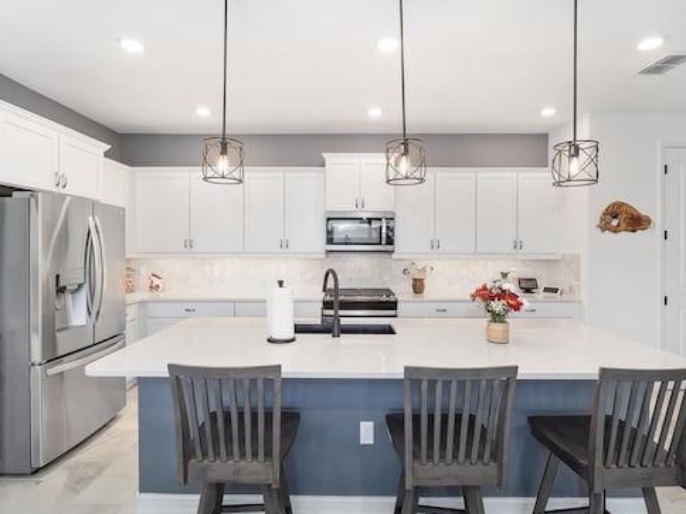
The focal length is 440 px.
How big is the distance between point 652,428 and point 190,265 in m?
4.62

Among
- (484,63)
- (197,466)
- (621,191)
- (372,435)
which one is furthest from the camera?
(621,191)

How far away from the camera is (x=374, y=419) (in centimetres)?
229

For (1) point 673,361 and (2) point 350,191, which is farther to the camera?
(2) point 350,191

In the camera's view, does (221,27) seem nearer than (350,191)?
Yes

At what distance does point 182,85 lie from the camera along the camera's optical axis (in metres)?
3.57

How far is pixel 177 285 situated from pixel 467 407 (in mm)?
4352

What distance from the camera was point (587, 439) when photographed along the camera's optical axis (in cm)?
189

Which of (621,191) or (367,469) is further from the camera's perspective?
(621,191)

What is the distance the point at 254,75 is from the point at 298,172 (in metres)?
1.52

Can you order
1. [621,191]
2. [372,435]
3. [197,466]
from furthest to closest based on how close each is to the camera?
1. [621,191]
2. [372,435]
3. [197,466]

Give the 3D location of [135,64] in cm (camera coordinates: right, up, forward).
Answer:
(-150, 139, 316)

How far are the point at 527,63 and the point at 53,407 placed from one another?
4.00m

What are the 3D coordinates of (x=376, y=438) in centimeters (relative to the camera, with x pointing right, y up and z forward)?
(18, -95, 229)

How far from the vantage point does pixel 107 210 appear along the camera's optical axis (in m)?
3.45

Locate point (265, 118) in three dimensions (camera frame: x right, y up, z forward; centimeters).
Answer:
(-78, 141, 443)

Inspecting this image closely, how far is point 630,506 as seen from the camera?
91.0 inches

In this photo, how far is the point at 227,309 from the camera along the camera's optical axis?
4.58 metres

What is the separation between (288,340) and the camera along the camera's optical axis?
2376mm

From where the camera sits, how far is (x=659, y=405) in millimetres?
1615

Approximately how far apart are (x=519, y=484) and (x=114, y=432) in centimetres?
296

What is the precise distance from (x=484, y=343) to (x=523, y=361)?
41cm

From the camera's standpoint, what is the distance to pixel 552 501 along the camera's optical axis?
7.60 ft
